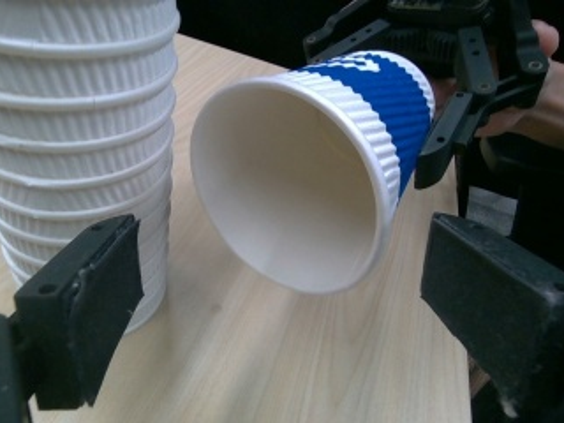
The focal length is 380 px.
camera distance: the spot at <349, 339> less than the spot at <235, 69>?

Yep.

checking depth order, the spot at <277, 397> or the spot at <282, 302> nearer the camera? Reply in plain English.

Of the spot at <277, 397> and the spot at <282, 302>, nearest the camera position is the spot at <277, 397>.

In terms of distance from the camera, does the spot at <381, 305> exceed the spot at <520, 78>?

Yep.

distance from camera to the spot at <224, 300>? Roughly is fine. Reply in plain English.

The spot at <224, 300> sits 230 millimetres from the camera.

Give an estimate of the distance between the spot at <224, 300> and the spot at <282, 302>. Roughly is fine. Reply in plain English.

The real-world distance between the spot at <224, 300> and the spot at <282, 302> is approximately 37 millimetres.

